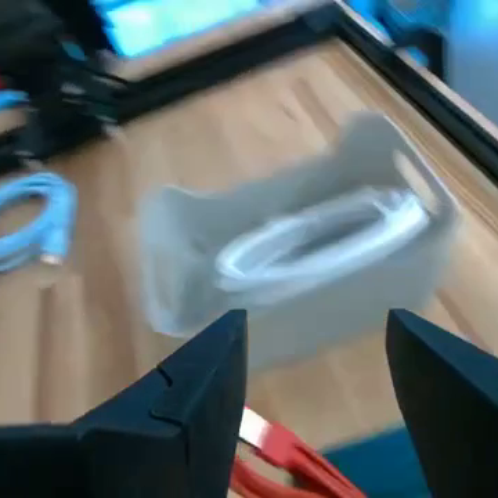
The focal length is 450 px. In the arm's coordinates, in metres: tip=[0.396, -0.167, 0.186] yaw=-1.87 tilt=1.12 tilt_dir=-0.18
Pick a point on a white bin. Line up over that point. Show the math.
White bin: pixel (300, 263)
Where the gripper would land: (373, 480)
Gap right in the picture ≈ -0.022 m
Gap up in the picture ≈ 0.102 m
Picture right, in the arm's axes = (cos(yaw), sin(yaw)) = (cos(-1.87), sin(-1.87)) = (-0.295, -0.956)
Picture up, in the arm's axes = (-sin(yaw), cos(yaw)) = (0.956, -0.295)
Move = gap right × picture right + gap up × picture up = -0.022 × (-0.295, -0.956) + 0.102 × (0.956, -0.295) = (0.104, -0.009) m
New position = tip + move = (0.396, -0.167) + (0.104, -0.009) = (0.500, -0.176) m
Length of the move = √(0.104² + (-0.009)²) = 0.104 m
Lined up already (within 0.02 m)? 0.104 ≥ 0.02, so no
